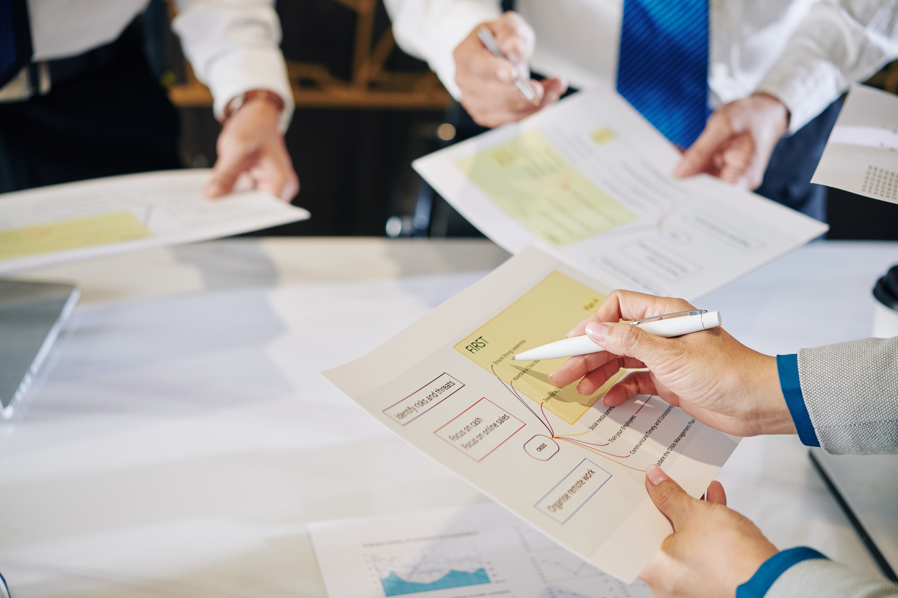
### the printed document seen at 531,413, width
A) 109 mm
B) 423 mm
C) 215 mm
C)

### If you measured the white ballpoint pen seen at 646,324 with a tape, what would you get along its longest side?
A) 139 mm
B) 93 mm
C) 210 mm
A)

